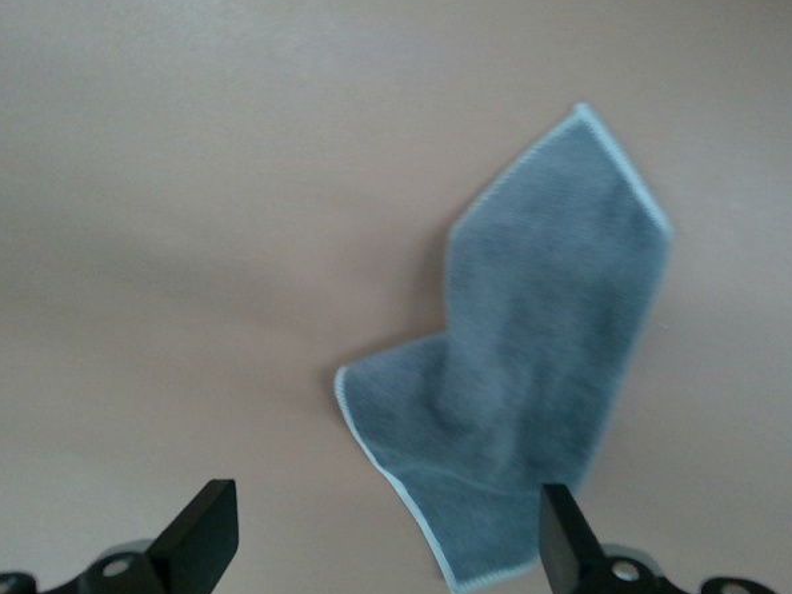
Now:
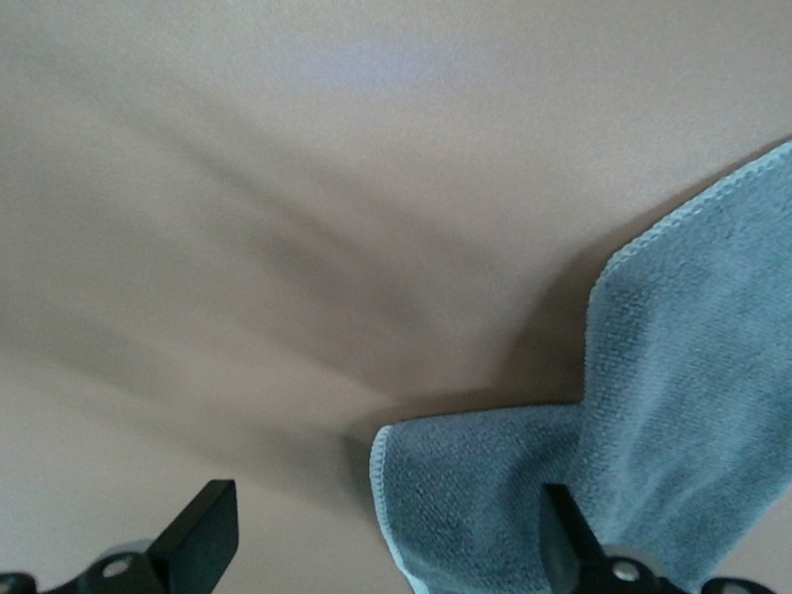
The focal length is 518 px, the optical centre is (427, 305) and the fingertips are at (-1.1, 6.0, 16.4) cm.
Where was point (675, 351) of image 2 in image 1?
[508, 281]
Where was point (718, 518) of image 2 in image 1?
[588, 396]
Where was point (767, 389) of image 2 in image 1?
[585, 296]
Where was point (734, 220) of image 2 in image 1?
[515, 193]
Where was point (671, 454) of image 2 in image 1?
[531, 352]
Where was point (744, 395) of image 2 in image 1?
[570, 304]
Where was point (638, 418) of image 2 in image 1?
[495, 330]
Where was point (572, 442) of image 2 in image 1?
[454, 352]
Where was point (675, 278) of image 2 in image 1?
[487, 234]
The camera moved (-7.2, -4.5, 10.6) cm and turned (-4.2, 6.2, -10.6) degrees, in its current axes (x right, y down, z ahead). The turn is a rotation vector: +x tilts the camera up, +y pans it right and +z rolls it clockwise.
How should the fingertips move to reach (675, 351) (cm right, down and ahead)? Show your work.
Match in image 1: (508, 281)
Lens distortion: small
With the camera's turn undone = (508, 281) rotated by (4.2, -6.2, 10.6) degrees = (458, 254)
Parallax in x = 458 - 675 = -217 px
Pixels from centre = 458 - 427 = 31 px
Depth = (focal length * move right - pixels from centre * move ahead) / parallax = (518 * (-7.2) - 31 * 10.6) / (-217) = (-3729.6 - 328.6) / (-217) = -4058.2 / (-217) = 18.7 cm
Right of the camera = (x - centre x) * depth / focal length = (675 - 427) * 18.7 / 518 = 9.0 cm
Down from the camera = (y - centre y) * depth / focal length = (351 - 305) * 18.7 / 518 = 1.7 cm
From the fingertips = (right, down, depth) - fingertips = (9.0, 1.7, 18.7) - (-1.1, 6.0, 16.4) = (10.1, -4.3, 2.3) cm
Would closing now pinch that exact spot? no
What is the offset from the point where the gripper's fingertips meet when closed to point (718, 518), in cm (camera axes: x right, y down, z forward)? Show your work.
Match in image 1: (588, 396)
Lens distortion: small
With the camera's turn undone = (588, 396) rotated by (4.2, -6.2, 10.6) degrees = (512, 378)
Parallax in x = 512 - 718 = -206 px
Pixels from centre = 512 - 427 = 85 px
Depth = (focal length * move right - pixels from centre * move ahead) / parallax = (518 * (-7.2) - 85 * 10.6) / (-206) = (-3729.6 - 901) / (-206) = -4630.6 / (-206) = 22.5 cm
Right of the camera: about 12.8 cm
Down from the camera: about 9.4 cm
From the fingertips = (right, down, depth) - fingertips = (12.8, 9.4, 22.5) - (-1.1, 6.0, 16.4) = (13.9, 3.4, 6.1) cm
Would closing now pinch that exact spot? no
